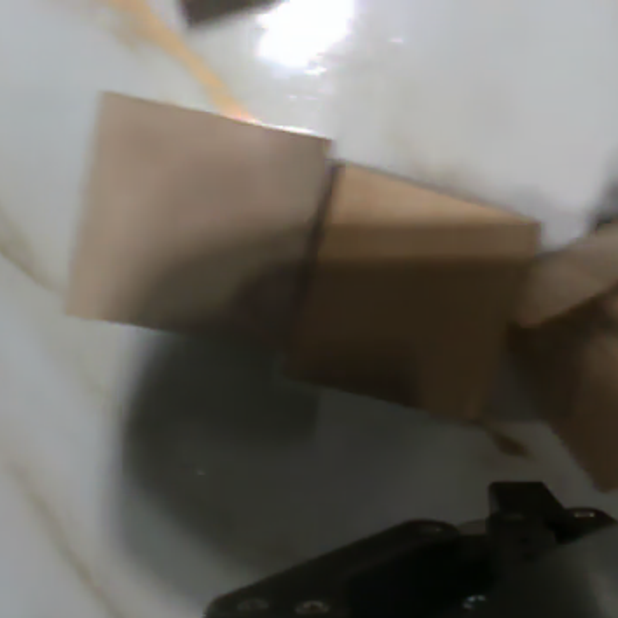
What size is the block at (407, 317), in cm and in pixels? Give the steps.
Real span ≈ 5.8 cm
Edge pixels: (384, 399), (442, 194)
Span in the image = √((442 − 384)² + (399 − 194)²) = 213 px
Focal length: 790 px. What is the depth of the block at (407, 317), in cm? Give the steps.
Distance from the camera = focal length × real span / span in the image = 790 × 5.8 / 213 = 21.5 cm
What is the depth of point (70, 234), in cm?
25.8
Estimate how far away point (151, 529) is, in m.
0.285
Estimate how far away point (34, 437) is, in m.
0.272
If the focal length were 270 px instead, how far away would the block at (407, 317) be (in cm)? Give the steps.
Distance from the camera = focal length × real span / span in the image = 270 × 5.8 / 213 = 7.4 cm
